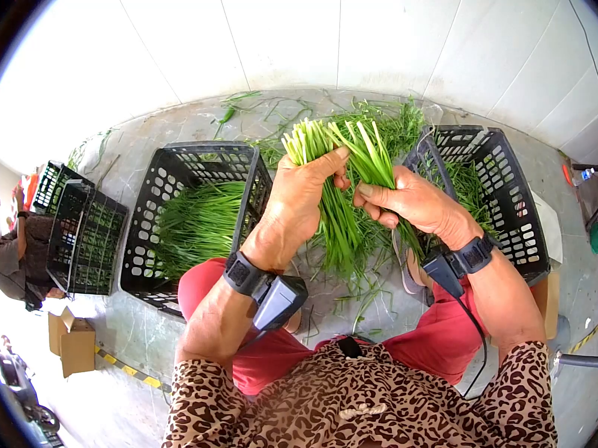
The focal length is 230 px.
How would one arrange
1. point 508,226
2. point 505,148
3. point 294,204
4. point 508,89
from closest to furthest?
point 294,204 → point 505,148 → point 508,226 → point 508,89

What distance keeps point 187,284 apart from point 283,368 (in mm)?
218

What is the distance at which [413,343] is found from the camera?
33.1 centimetres

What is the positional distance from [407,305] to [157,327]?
2.882ft

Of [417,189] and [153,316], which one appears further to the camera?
[153,316]

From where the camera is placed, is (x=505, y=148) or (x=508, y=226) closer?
(x=505, y=148)

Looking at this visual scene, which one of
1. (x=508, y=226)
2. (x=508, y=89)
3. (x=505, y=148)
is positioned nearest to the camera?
(x=505, y=148)

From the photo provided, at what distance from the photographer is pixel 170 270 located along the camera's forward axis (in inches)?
25.90

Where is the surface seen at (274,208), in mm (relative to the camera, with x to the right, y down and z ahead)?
(-24, -15, 223)

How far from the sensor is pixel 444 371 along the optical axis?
255 mm

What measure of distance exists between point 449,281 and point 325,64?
894 millimetres

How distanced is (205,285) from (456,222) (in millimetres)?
322

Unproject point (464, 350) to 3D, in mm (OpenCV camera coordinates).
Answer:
(246, 192, 240)

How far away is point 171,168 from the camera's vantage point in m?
0.649

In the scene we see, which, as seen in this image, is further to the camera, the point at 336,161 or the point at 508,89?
the point at 508,89

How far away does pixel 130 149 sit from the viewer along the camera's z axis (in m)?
0.922

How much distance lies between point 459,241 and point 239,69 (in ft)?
3.226

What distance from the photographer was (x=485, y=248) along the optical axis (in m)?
0.194

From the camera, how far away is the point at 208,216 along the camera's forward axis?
67.3cm

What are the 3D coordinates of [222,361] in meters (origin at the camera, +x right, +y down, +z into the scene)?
(-0.100, 0.170, 0.239)

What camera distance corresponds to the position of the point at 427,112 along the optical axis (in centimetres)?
82.9

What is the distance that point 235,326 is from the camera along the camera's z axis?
24.2 cm

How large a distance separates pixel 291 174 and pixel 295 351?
315 millimetres
